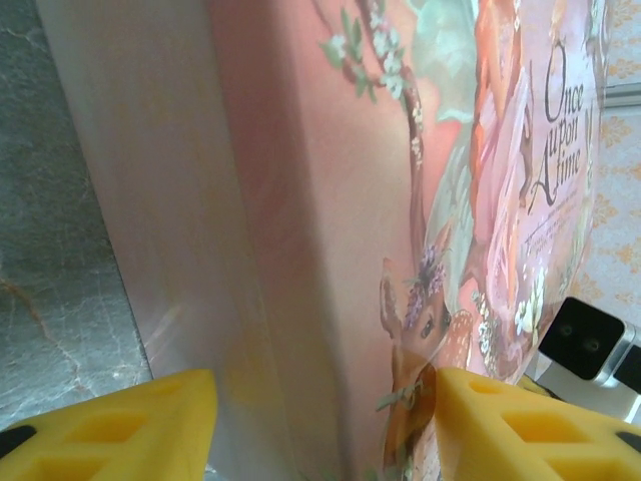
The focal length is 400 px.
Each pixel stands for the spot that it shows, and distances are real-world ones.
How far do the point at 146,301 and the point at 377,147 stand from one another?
78mm

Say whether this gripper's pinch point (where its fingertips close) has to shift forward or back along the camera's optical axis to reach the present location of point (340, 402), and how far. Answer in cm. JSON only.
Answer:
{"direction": "back", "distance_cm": 3.0}

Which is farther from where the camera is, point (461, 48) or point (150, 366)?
point (150, 366)

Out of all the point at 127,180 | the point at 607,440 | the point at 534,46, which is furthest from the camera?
the point at 534,46

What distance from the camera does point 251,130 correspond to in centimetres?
5.3

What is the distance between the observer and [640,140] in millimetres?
657

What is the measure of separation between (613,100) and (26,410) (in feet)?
2.853

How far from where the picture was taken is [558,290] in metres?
0.187

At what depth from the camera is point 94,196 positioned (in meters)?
0.109

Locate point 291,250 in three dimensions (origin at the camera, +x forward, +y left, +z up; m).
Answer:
(0.057, 0.003, -0.001)

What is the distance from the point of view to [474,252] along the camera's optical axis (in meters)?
0.097

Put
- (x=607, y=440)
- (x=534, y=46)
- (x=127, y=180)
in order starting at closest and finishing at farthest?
(x=607, y=440), (x=127, y=180), (x=534, y=46)

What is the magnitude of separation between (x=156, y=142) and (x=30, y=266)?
0.058 meters

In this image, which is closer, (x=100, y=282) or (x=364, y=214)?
(x=364, y=214)

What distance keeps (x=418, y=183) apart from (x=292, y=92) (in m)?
0.032

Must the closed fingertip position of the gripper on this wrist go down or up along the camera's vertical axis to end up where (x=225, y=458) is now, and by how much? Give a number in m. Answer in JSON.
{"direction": "down", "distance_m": 0.022}

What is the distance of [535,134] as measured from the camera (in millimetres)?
125

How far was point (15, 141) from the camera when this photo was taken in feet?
0.310

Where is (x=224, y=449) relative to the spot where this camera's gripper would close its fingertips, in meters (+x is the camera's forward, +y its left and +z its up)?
(0.006, 0.024, -0.018)

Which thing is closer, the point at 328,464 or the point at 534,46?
the point at 328,464

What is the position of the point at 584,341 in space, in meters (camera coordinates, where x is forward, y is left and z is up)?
(0.236, -0.163, -0.060)

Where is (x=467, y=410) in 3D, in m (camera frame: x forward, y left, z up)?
(0.072, -0.028, -0.031)

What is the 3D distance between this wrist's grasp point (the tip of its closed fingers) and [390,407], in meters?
0.023

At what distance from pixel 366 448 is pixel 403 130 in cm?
5.6

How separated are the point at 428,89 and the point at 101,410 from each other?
83 mm

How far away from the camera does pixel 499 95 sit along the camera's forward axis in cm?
9.6

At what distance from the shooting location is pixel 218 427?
0.098 metres
